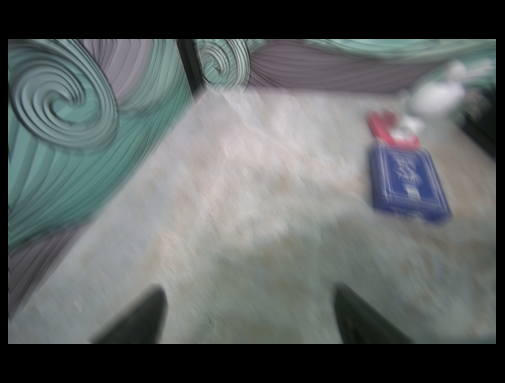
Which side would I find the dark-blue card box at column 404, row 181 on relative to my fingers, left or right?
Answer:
Right
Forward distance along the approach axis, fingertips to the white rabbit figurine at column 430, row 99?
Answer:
149 millimetres
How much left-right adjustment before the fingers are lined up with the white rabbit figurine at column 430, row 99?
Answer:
201 millimetres right
